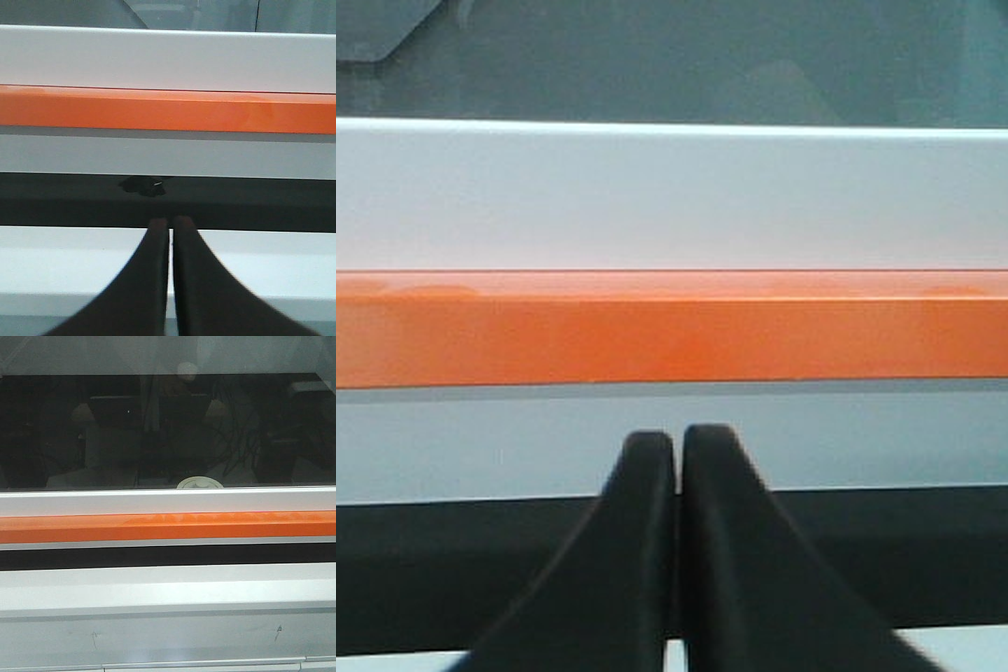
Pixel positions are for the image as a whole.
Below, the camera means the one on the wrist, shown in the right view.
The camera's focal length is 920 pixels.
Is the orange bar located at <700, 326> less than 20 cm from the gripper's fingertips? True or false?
True
